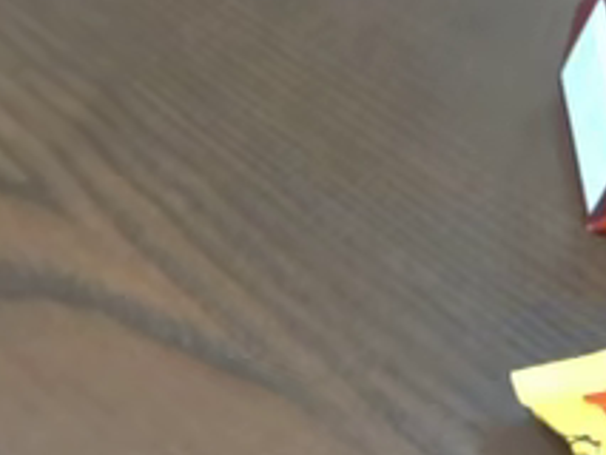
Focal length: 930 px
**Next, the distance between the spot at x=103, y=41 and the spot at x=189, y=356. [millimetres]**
121 mm

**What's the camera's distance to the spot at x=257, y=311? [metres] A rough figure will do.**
0.24 m

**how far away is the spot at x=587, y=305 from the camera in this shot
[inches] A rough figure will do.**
10 in

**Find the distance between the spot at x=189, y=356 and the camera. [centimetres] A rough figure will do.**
23 cm

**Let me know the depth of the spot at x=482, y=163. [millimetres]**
283 mm

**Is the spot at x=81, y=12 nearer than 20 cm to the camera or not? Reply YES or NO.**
NO

